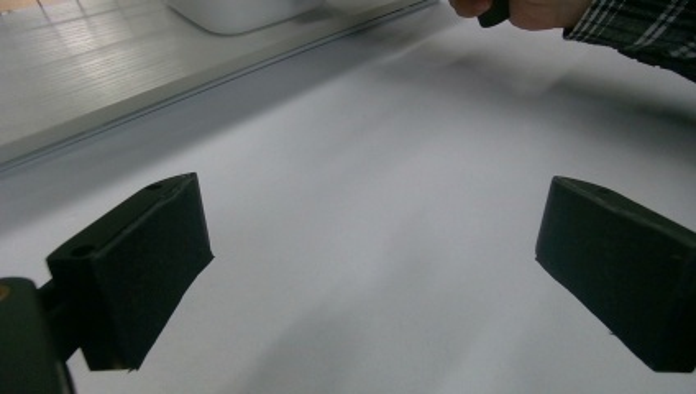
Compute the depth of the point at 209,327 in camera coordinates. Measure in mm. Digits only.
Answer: 136
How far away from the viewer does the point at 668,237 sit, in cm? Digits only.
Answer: 6.4
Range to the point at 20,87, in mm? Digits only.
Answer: 201
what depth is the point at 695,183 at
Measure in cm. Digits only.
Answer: 20.8
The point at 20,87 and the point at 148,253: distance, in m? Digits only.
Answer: 0.208
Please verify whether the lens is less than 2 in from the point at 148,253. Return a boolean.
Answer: false
